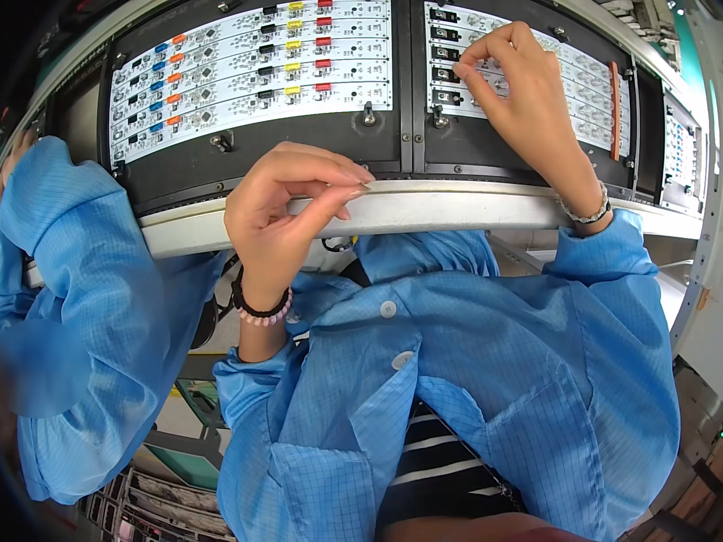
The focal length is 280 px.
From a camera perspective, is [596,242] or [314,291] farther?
[314,291]

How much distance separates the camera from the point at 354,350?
9.78 inches

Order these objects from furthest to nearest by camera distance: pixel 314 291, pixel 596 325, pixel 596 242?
pixel 314 291 → pixel 596 242 → pixel 596 325

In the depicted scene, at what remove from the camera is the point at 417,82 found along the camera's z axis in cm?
18.3

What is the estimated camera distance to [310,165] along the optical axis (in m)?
0.131

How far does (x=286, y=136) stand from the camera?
20.6cm

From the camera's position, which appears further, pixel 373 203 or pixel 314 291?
pixel 314 291

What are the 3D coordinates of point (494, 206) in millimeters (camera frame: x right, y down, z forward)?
(121, -61, 229)

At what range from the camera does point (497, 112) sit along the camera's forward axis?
16.6 cm

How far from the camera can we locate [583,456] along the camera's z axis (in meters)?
0.088

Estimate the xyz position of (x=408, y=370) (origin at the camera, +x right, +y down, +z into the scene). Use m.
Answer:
(0.030, 0.065, 0.172)

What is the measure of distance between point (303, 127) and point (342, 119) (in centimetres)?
3.3

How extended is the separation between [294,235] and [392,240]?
25.4cm

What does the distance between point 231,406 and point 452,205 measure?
32.8 cm

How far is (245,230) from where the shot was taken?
0.484 ft

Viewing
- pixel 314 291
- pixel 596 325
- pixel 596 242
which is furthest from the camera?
pixel 314 291

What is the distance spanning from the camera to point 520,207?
0.758 ft

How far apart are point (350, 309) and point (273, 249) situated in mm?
174

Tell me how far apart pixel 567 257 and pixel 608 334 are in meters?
0.102

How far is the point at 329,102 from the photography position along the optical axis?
0.197 m

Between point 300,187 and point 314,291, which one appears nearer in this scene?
point 300,187

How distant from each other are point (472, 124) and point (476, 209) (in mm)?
80

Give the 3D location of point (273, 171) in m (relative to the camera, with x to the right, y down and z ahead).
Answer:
(-0.045, -0.050, 0.129)
